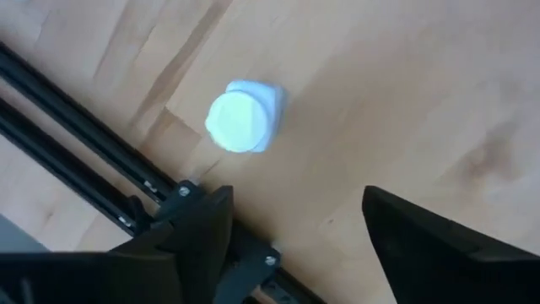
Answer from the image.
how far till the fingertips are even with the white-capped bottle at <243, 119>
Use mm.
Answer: 70 mm
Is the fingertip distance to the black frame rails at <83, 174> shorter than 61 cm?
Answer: yep
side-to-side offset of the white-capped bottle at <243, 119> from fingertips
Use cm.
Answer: 2.8 cm to the left
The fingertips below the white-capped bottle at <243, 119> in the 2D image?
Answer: yep
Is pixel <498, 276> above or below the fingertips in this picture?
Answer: below
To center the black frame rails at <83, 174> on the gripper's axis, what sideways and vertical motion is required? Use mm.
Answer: 211 mm to the left / 62 mm down
